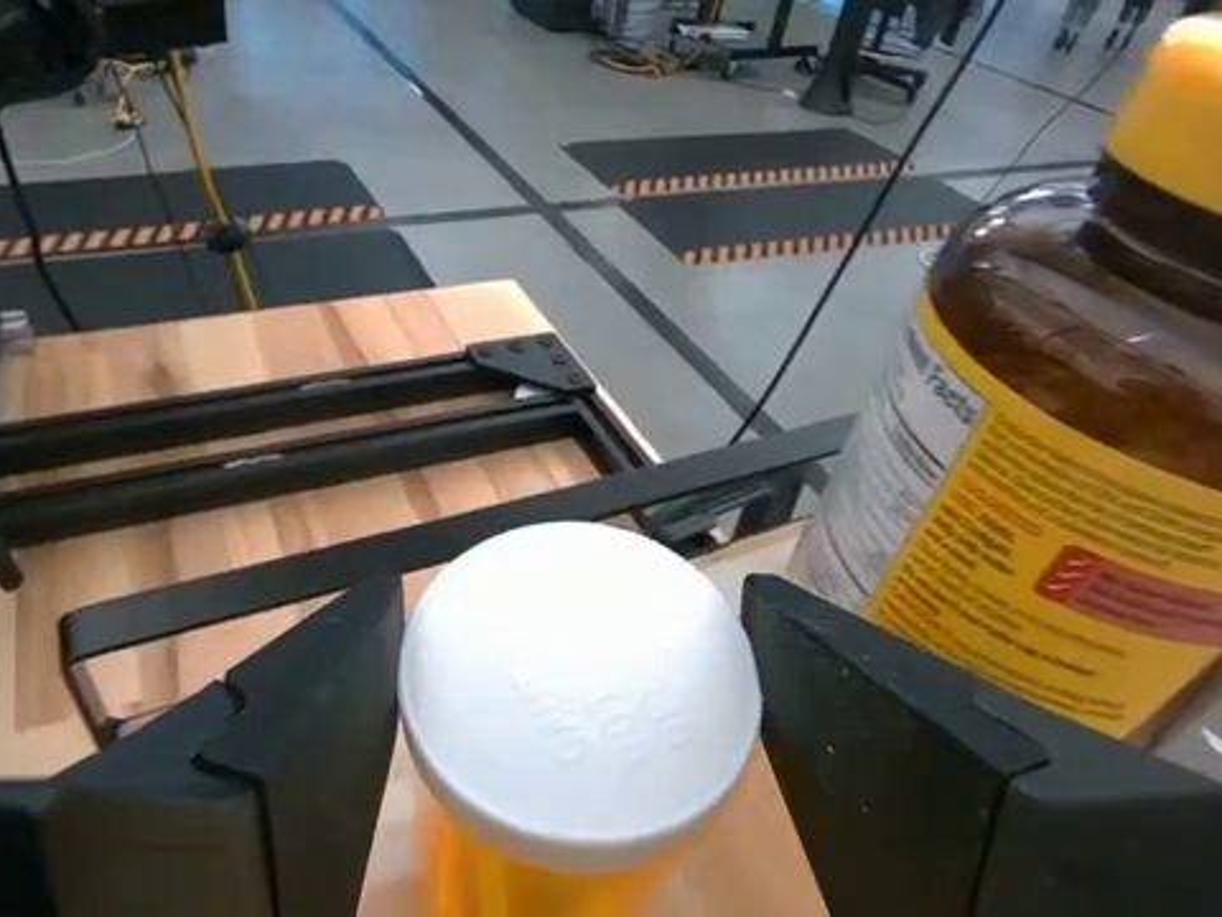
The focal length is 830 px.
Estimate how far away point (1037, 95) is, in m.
4.457
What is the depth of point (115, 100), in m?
3.151
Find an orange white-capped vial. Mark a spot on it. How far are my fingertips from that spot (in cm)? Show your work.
Where the fingertips would meet: at (584, 603), depth ≈ 10.9 cm
Orange white-capped vial: at (574, 727), depth ≈ 9.4 cm
Ahead = object depth - fingertip depth = 9.4 - 10.9 = -1.5 cm
Right of the fingertips ≈ -0.3 cm
Down from the fingertips ≈ 1.2 cm
Total distance = sqrt(ahead^2 + right^2 + down^2) = sqrt((-1.5)^2 + (-0.3)^2 + 1.2^2) = 1.9 cm
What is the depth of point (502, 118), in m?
3.518
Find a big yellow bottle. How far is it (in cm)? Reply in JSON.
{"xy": [1121, 408], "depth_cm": 10.5}
